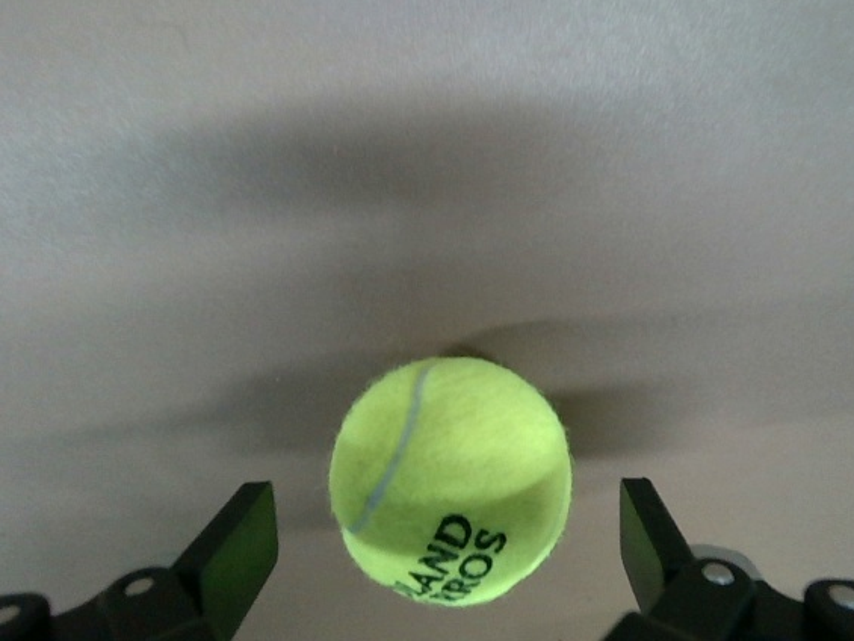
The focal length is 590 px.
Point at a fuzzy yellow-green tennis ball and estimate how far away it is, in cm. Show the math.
Position in the image: (451, 467)
Endpoints: (450, 359), (450, 605)
Apparent size = 605 - 359 = 246 px
Real size ≈ 6.4 cm
Distance from the camera = focal length * real size / apparent size = 590 * 6.4 / 246 = 15.3 cm
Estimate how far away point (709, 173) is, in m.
0.177
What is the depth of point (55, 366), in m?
0.200
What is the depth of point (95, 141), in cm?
17.9
